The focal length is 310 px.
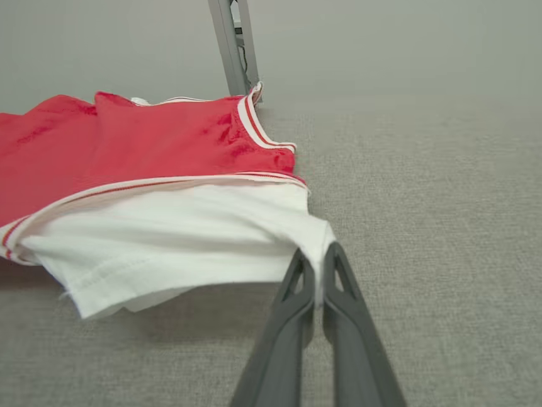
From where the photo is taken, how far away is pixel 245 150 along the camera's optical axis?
0.271m

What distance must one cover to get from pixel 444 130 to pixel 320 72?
1.385ft

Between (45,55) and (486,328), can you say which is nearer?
(486,328)

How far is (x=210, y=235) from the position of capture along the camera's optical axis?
122 mm

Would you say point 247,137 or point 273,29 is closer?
point 247,137

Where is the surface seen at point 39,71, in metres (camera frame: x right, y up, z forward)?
(-0.460, 0.263, 0.693)

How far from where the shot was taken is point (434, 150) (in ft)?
0.847

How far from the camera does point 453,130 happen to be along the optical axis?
28.6cm

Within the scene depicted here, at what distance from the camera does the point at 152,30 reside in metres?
0.635

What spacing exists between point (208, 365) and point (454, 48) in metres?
0.708

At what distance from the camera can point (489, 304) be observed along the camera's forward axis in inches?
5.54

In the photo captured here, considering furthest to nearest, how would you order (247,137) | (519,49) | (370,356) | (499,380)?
(519,49) → (247,137) → (499,380) → (370,356)

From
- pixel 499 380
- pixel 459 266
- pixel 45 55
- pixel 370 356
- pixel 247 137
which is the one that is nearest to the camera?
pixel 370 356

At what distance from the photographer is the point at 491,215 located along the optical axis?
187mm

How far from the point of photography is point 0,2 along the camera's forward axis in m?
0.622

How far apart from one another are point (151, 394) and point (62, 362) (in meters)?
0.049

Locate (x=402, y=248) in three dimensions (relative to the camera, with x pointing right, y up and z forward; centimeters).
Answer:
(7.8, -2.6, 17.4)

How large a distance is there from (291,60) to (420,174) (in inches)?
19.76

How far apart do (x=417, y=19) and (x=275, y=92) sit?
311mm

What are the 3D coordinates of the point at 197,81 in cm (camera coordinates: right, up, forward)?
(-14.9, 25.1, 68.6)

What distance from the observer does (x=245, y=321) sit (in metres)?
0.152

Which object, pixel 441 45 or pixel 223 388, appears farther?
pixel 441 45

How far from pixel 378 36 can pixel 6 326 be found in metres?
0.672
